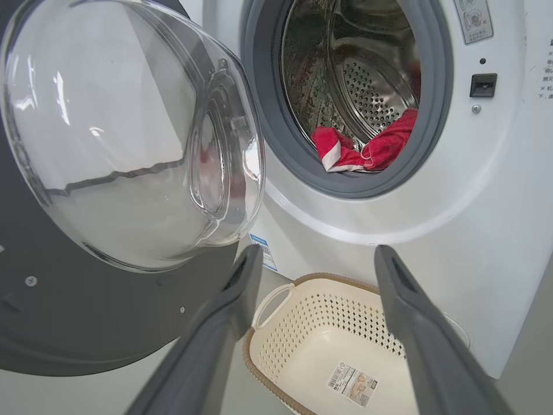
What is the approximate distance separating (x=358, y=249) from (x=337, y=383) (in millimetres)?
260

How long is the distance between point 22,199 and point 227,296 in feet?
0.664

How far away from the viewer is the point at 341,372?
1.687ft

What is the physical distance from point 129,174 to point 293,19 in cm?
40.6

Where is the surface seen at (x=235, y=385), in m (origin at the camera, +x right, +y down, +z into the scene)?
(-0.084, 0.362, 0.556)

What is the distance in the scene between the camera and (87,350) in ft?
0.810

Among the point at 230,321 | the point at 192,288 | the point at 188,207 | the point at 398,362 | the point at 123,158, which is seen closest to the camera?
the point at 230,321

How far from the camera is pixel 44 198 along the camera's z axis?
21.7 cm

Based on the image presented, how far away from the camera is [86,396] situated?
2.085 ft

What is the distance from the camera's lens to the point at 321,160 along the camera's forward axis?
0.551m

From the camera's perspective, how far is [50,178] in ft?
0.713

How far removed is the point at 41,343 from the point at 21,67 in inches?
7.61

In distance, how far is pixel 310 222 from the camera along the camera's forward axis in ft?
1.835

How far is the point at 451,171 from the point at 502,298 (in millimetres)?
187

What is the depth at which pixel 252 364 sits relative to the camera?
0.431m

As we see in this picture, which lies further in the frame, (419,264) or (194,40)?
(419,264)

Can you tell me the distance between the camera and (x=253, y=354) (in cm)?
46.5

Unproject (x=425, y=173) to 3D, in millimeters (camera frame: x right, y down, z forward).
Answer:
(193, -45, 353)

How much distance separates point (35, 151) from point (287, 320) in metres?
0.472

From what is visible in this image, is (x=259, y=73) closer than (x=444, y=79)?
No

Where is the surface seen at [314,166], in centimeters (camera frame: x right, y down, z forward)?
(7.2, -7.7, 53.8)

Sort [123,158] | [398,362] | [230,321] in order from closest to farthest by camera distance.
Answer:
[230,321] < [123,158] < [398,362]

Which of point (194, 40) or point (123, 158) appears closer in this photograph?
point (123, 158)
